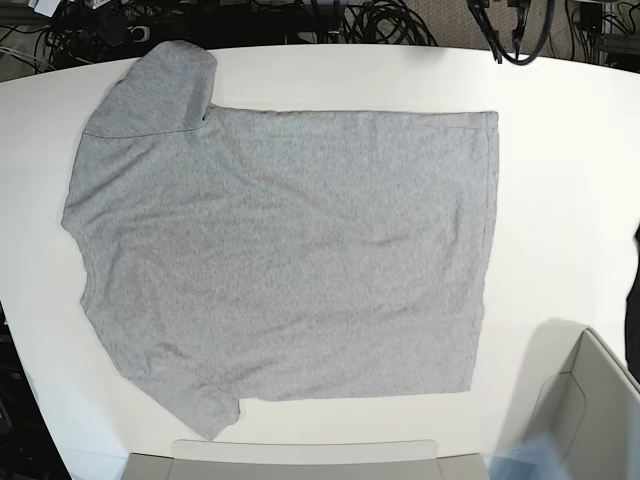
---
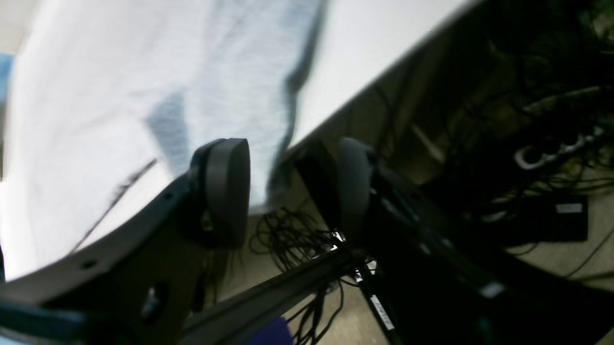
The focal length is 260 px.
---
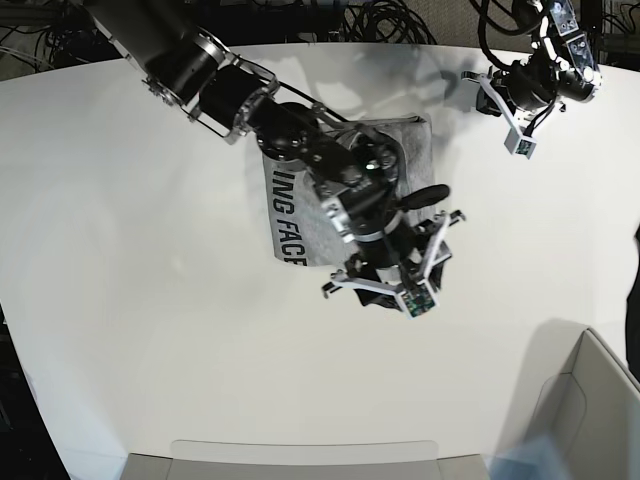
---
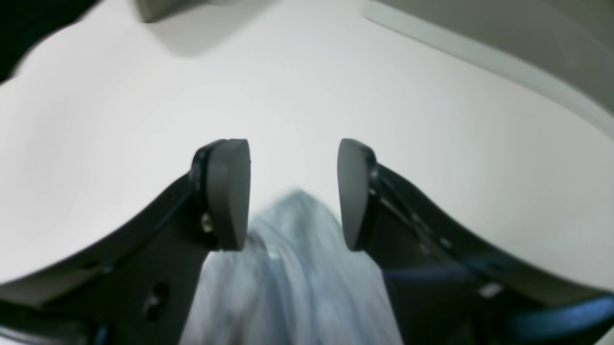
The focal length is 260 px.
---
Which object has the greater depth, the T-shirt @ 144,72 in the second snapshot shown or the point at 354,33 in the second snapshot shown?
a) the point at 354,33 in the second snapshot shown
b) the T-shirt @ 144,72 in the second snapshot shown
b)
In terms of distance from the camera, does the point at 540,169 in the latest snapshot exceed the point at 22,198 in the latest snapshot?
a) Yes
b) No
a)
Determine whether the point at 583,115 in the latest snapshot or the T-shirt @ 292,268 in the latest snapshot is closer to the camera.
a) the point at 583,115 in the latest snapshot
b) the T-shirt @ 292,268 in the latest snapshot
b)
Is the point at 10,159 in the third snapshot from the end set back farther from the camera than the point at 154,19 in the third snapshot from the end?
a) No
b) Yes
b)
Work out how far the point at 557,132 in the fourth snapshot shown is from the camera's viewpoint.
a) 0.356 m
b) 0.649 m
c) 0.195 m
a)
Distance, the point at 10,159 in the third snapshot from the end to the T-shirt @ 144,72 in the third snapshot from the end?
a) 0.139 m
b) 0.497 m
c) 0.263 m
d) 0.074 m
b)
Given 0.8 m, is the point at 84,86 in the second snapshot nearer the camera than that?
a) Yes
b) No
a)
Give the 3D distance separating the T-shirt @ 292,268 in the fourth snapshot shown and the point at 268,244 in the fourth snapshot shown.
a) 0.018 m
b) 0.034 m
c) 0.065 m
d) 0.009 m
b)
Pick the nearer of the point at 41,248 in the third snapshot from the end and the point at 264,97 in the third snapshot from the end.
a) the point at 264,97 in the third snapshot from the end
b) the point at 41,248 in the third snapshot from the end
a)
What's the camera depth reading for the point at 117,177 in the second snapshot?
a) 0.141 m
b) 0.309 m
b)
